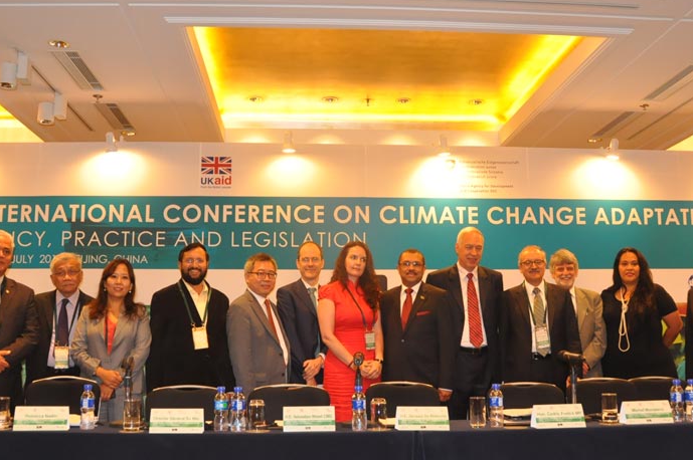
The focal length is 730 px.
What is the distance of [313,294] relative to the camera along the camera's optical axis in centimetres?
466

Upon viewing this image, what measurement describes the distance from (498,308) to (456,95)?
10.3 feet

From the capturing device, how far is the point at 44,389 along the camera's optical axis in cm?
348

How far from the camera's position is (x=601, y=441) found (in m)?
2.66

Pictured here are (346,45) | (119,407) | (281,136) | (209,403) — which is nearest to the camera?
(209,403)

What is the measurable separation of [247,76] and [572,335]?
12.4 feet

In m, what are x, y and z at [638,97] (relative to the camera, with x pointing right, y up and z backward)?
(2.49, 1.13, -6.20)

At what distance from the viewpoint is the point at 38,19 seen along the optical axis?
469 centimetres

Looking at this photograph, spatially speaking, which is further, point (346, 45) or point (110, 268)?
point (346, 45)

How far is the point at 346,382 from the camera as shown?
4193mm

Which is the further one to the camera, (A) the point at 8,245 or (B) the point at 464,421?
(A) the point at 8,245

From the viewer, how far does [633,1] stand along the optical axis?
4.47 metres

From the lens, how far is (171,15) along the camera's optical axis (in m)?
4.65

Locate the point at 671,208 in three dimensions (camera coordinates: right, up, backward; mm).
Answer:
(2968, 199, -6655)

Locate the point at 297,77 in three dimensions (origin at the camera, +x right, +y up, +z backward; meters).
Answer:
(-0.46, 1.43, -6.76)

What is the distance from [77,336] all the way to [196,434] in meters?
1.94

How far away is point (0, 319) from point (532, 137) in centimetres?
513

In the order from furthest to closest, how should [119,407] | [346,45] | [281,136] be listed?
[281,136] → [346,45] → [119,407]

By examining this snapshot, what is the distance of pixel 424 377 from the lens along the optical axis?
170 inches

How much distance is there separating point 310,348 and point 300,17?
2.14m

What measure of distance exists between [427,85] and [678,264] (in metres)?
2.81

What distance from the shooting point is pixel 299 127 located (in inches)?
303

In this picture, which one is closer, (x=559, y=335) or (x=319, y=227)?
(x=559, y=335)
